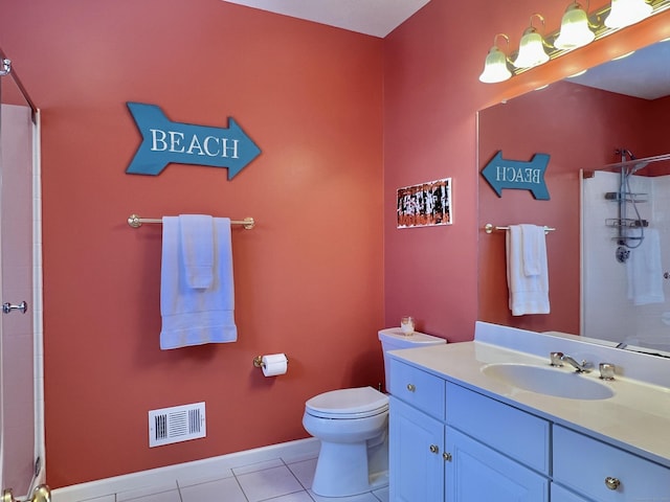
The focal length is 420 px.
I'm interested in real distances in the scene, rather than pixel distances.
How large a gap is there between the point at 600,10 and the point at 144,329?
237 centimetres

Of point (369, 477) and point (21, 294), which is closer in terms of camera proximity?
point (21, 294)

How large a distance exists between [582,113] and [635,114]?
0.20 meters

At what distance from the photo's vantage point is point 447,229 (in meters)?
2.19

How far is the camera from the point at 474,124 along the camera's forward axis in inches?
79.2

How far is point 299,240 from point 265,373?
793 millimetres

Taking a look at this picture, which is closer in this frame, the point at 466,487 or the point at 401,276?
the point at 466,487

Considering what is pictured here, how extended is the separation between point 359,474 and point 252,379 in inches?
30.2

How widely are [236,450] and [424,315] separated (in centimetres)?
130

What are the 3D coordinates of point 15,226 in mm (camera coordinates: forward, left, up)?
(1663, 1264, 97)

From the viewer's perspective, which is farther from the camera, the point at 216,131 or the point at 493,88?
the point at 216,131

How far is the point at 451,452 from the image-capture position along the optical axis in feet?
4.69

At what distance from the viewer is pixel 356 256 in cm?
269

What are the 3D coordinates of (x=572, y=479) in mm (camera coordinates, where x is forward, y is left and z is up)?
(1043, -588, -567)

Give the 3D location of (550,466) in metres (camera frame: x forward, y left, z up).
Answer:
(1.10, -0.56, -0.56)

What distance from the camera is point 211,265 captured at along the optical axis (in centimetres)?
216

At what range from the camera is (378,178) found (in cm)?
276

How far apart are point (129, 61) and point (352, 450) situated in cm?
225

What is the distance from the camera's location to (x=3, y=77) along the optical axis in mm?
1489

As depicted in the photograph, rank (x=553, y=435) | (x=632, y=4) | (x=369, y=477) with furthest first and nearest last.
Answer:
(x=369, y=477)
(x=632, y=4)
(x=553, y=435)

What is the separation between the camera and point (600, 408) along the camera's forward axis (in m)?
1.13

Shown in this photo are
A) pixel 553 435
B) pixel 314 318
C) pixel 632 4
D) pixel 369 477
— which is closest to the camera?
pixel 553 435

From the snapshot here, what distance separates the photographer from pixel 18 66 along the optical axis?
1921 mm
